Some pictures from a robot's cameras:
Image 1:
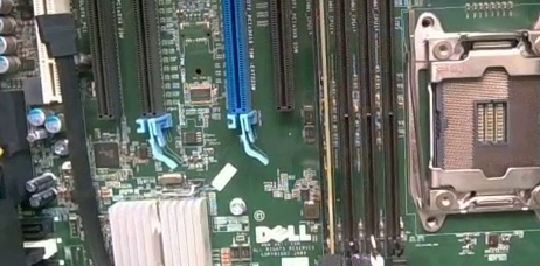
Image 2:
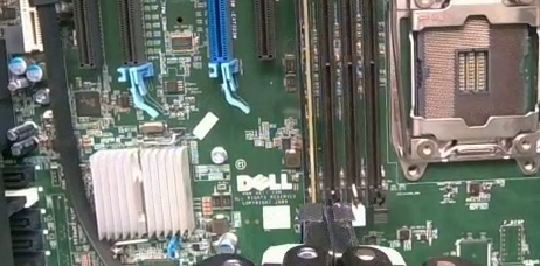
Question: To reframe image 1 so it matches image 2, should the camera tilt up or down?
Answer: down

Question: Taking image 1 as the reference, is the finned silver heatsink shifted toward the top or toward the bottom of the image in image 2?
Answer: toward the top

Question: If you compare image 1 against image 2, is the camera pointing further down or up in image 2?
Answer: down

